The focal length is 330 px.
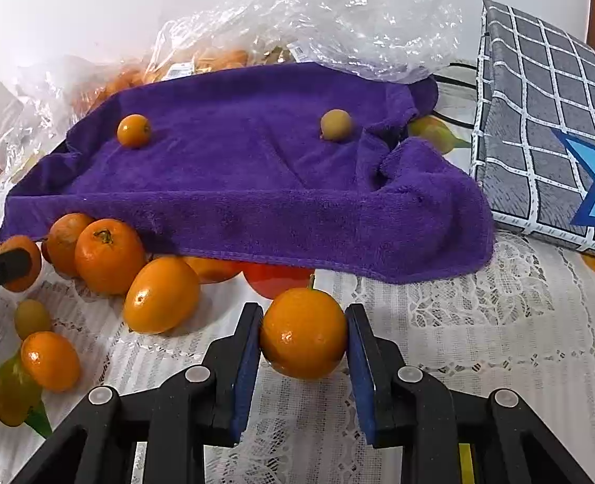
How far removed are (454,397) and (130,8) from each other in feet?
2.09

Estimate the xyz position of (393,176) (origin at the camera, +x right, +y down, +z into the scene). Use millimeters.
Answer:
(55, -37, 177)

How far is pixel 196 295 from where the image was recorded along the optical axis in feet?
0.49

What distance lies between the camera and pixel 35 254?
162 mm

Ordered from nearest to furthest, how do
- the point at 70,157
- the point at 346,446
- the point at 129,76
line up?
the point at 346,446
the point at 70,157
the point at 129,76

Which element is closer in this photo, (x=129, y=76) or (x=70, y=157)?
(x=70, y=157)

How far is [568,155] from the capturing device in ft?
0.55

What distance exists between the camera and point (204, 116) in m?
0.30

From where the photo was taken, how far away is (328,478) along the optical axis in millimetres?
97

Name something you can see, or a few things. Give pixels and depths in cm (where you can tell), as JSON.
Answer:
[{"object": "yellow-green fruit", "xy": [335, 124], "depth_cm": 22.3}, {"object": "lace tablecloth", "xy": [508, 346]}, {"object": "smaller orange fruit", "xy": [304, 338], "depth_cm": 10.0}, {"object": "oval kumquat", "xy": [162, 293], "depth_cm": 13.6}, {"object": "blue star", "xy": [587, 145]}]

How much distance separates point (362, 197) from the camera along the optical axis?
0.460ft

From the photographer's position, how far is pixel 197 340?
0.14 meters

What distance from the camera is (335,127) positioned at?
0.733 ft

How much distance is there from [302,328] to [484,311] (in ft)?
0.30

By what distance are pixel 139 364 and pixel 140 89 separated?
0.32m

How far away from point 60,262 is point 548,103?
39.2 cm

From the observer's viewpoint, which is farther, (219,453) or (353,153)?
(353,153)

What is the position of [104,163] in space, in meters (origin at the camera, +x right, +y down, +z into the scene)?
(-0.189, -0.074, 0.271)
